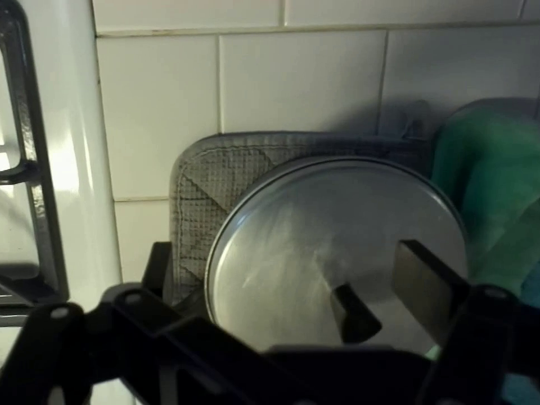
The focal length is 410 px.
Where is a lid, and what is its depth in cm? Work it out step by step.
Pixel: (316, 225)
Edge pixels: (211, 251), (465, 257)
Size in the image = sqrt((465 - 211)**2 + (257 - 251)**2) = 254 px
Real size ~ 15.3 cm
Depth = focal length * real size / size in the image = 410 * 15.3 / 254 = 24.7 cm
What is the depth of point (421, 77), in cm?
28.3
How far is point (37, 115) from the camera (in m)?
0.29
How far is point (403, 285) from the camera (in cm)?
15.3
